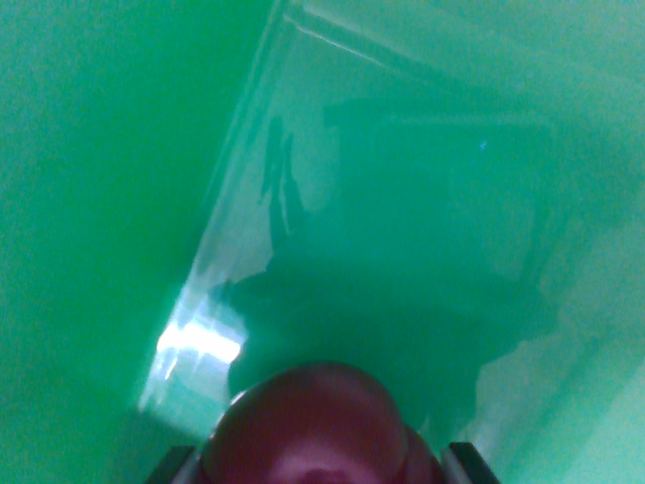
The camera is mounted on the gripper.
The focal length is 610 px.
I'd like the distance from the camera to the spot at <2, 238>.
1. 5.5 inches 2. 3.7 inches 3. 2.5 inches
2.
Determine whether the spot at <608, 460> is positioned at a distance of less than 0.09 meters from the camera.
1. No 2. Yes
1.
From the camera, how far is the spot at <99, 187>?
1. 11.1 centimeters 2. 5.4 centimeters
1.
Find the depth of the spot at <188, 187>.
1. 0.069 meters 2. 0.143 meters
2.
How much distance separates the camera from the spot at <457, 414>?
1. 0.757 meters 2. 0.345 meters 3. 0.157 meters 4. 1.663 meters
3.
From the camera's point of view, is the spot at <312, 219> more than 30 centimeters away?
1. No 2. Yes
1.
